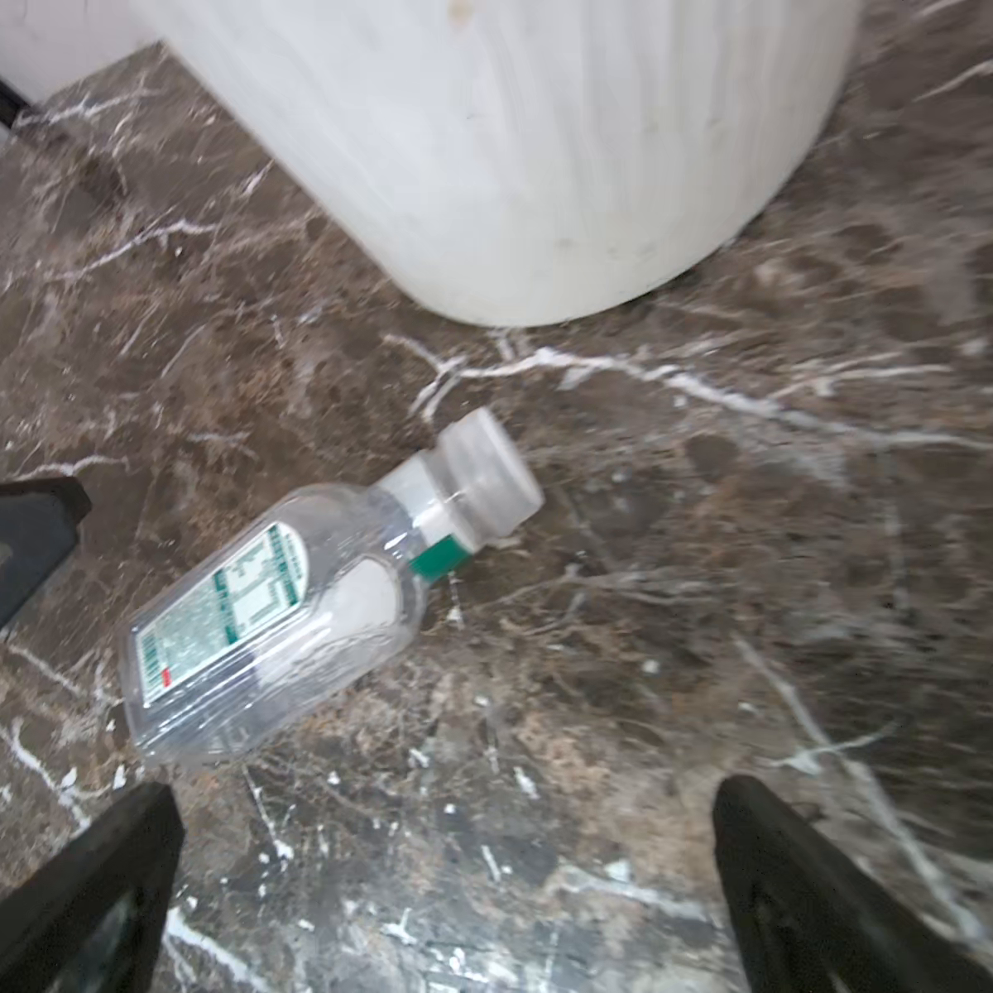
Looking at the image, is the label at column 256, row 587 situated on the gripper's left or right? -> left
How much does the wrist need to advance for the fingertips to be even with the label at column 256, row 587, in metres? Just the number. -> 0.09
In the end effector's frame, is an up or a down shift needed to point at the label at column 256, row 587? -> down
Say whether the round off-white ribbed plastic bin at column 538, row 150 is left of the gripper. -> no
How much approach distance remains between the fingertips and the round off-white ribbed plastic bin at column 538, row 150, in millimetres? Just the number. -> 110
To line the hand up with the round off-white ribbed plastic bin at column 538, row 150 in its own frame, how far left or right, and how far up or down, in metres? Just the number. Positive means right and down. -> 0.03, -0.10
